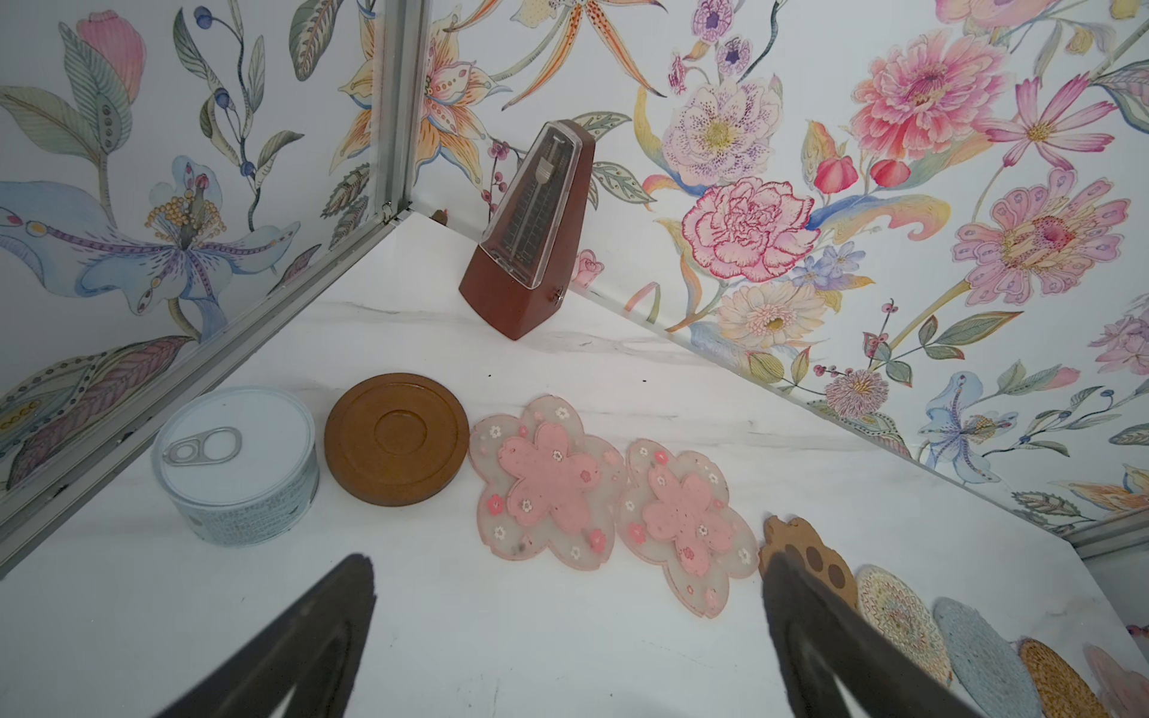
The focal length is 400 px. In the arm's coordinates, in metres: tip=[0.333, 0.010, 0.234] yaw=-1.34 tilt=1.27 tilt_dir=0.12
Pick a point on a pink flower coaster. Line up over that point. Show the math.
Pink flower coaster: at (680, 525)
Going straight down, the gripper lands at: (432, 703)
Offset right in the image ≈ 0.202 m
Offset up in the image ≈ 0.129 m
Image right, in the arm's axes = (cos(yaw), sin(yaw)) = (cos(-1.34), sin(-1.34)) = (0.229, -0.973)
Image up, in the arm's axes = (-sin(yaw), cos(yaw)) = (0.973, 0.229)
Move = offset right * image right + offset up * image up = 0.202 * (0.229, -0.973) + 0.129 * (0.973, 0.229) = (0.172, -0.167) m
New position = tip + move = (0.333, 0.010) + (0.172, -0.167) = (0.505, -0.157) m
Length of the move = sqrt(0.172^2 + (-0.167)^2) = 0.240 m
Lined up before the move (within 0.02 m)? 0.240 >= 0.02, so no
